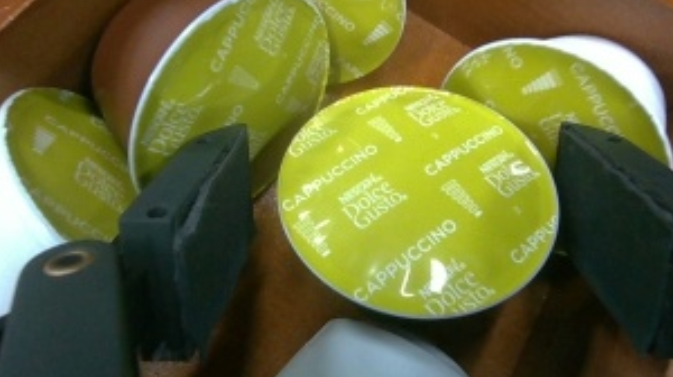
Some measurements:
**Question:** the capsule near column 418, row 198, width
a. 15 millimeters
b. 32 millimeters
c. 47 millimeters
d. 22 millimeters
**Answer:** c

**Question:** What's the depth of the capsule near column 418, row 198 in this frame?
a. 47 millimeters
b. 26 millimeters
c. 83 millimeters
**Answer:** c

